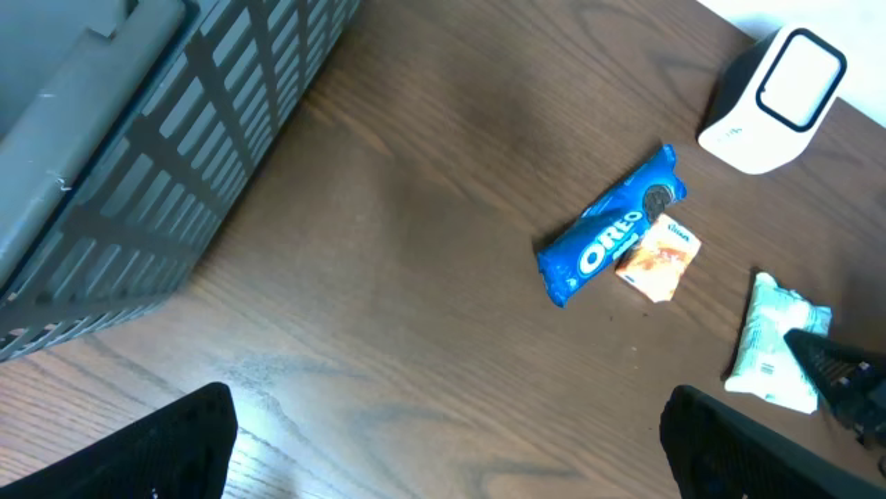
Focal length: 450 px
Please report the distance between the fingertips and the blue packet. I need it in cm. Format: JSON
Answer: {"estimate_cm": 35.6}
